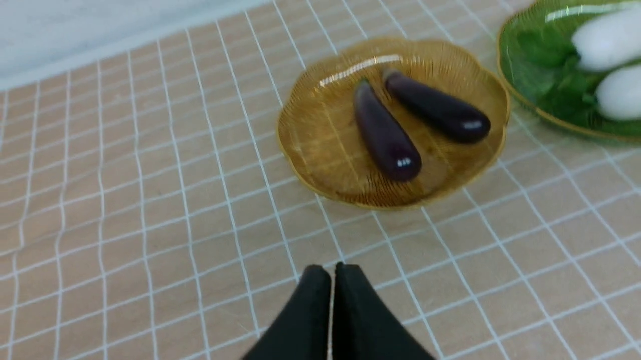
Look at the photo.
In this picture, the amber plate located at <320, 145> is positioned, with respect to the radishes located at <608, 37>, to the left.
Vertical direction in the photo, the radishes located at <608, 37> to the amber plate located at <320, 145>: down.
